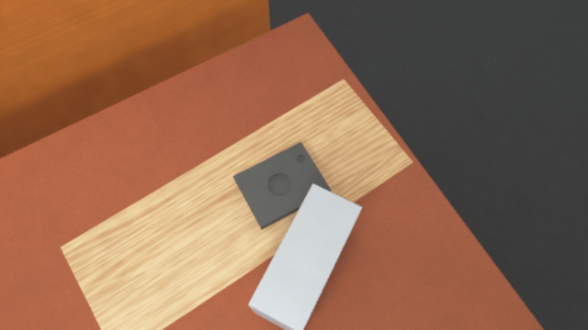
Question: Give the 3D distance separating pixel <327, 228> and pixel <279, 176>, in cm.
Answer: around 19.0 centimetres

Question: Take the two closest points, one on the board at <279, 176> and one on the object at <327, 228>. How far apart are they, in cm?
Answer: around 0.9 centimetres

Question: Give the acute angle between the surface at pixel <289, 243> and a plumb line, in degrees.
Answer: around 90 deg

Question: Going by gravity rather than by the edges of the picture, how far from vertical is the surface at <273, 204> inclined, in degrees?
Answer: around 90 deg

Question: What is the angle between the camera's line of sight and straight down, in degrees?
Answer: around 22 deg

